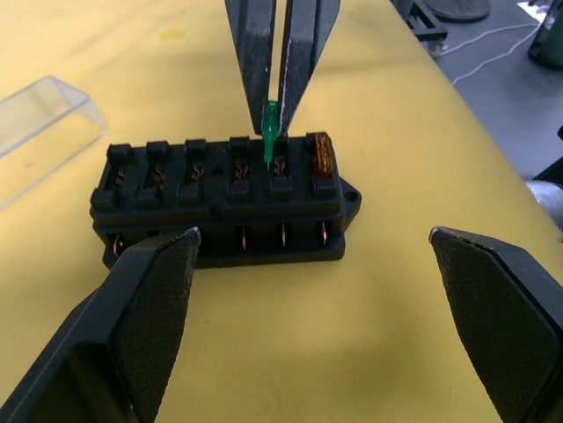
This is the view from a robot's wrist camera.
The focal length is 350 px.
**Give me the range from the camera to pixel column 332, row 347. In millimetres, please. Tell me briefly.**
Pixel column 332, row 347 sits 110 millimeters from the camera.

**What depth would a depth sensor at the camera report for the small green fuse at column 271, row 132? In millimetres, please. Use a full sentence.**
Relative to the camera, the small green fuse at column 271, row 132 sits at a depth of 120 millimeters.

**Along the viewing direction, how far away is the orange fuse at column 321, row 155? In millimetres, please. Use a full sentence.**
Relative to the camera, the orange fuse at column 321, row 155 sits at a depth of 121 millimeters.

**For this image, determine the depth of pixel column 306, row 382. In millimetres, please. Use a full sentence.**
From where the picture was taken, pixel column 306, row 382 is about 104 millimeters away.

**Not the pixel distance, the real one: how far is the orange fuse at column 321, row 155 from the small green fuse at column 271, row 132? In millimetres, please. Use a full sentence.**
Taking depth into account, the orange fuse at column 321, row 155 and the small green fuse at column 271, row 132 are 19 millimeters apart.

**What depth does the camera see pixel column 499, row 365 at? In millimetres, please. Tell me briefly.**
The camera depth at pixel column 499, row 365 is 70 millimeters.

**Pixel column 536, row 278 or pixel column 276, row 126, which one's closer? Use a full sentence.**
Comparing pixel column 276, row 126 with pixel column 536, row 278, the nearer to the camera is pixel column 536, row 278.

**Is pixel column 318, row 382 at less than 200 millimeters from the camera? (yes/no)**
yes

